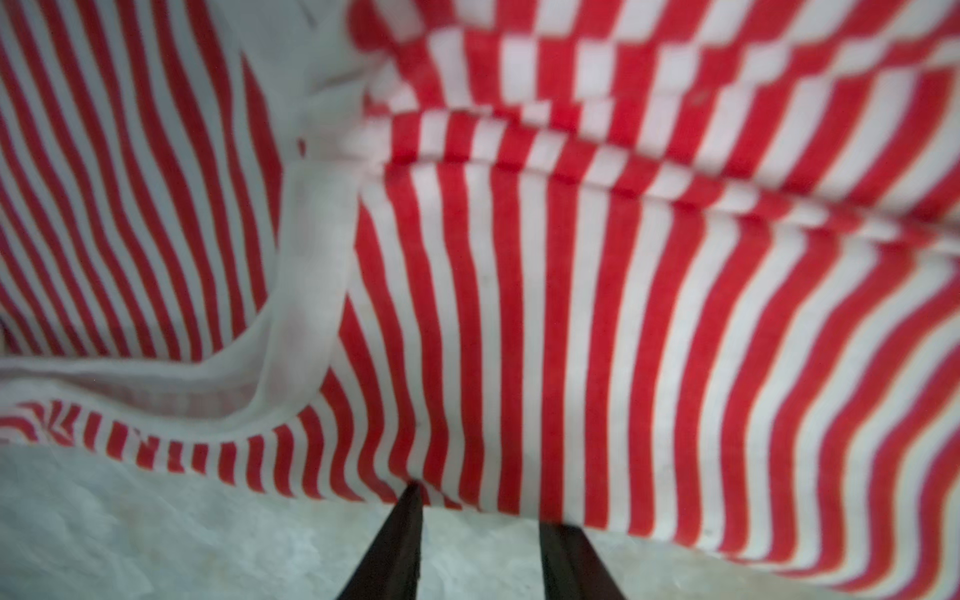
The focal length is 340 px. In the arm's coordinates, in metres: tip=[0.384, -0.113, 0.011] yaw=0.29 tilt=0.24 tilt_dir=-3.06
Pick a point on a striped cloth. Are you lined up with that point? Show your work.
Striped cloth: pixel (648, 340)
Where the gripper would land: (470, 502)
Gap right in the image ≈ 0.037 m
Gap up in the image ≈ 0.051 m
Image right, in the arm's axes = (cos(yaw), sin(yaw)) = (cos(0.29), sin(0.29)) = (0.958, 0.286)
Image up, in the arm's axes = (-sin(yaw), cos(yaw)) = (-0.286, 0.958)
Move = gap right * image right + gap up * image up = 0.037 * (0.958, 0.286) + 0.051 * (-0.286, 0.958) = (0.021, 0.059) m
New position = tip + move = (0.384, -0.113) + (0.021, 0.059) = (0.405, -0.054) m
Length of the move = sqrt(0.021^2 + 0.059^2) = 0.063 m
Lined up (within 0.02 m)? 0.063 >= 0.02, so no
